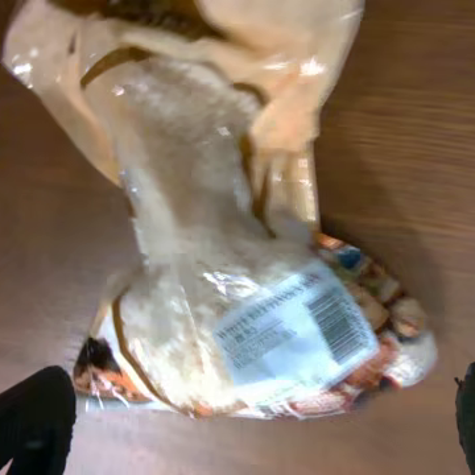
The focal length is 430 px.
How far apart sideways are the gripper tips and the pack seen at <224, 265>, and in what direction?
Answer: For the pack seen at <224, 265>: 1.6cm to the left.
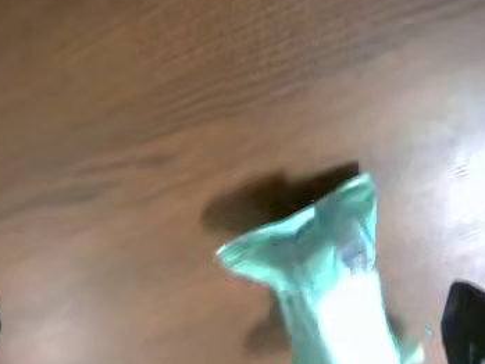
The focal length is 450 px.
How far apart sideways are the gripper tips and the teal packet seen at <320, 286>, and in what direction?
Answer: For the teal packet seen at <320, 286>: 4.5cm to the right.
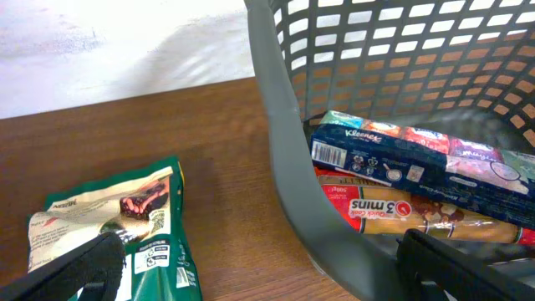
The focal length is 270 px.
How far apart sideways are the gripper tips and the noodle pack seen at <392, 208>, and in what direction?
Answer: For the noodle pack seen at <392, 208>: 15.2cm to the right.
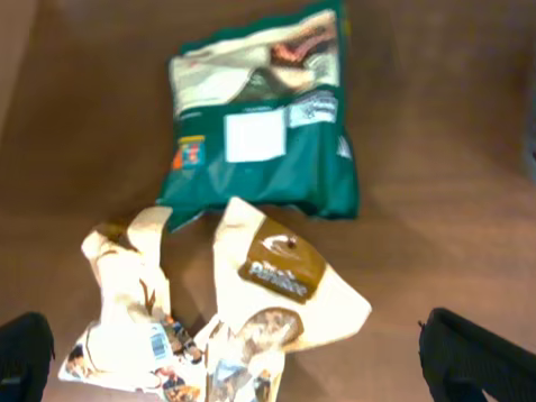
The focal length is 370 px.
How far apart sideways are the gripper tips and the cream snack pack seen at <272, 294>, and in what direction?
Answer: For the cream snack pack seen at <272, 294>: 2.3cm to the right.
